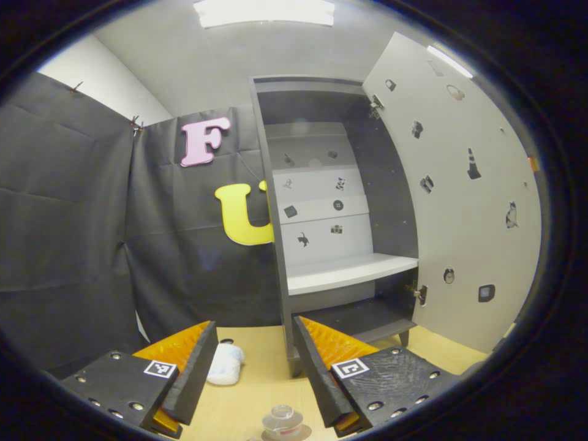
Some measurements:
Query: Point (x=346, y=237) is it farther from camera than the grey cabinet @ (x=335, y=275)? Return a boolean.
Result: True
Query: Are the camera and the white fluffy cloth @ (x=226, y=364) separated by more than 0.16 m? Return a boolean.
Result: True
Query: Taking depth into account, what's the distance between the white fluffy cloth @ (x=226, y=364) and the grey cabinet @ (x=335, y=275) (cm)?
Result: Roughly 42.1 cm
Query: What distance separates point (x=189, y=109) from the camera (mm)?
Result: Roughly 2283 mm
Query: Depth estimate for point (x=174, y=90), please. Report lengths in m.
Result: Roughly 1.747 m
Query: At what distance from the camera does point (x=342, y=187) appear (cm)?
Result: Roughly 75.7 cm
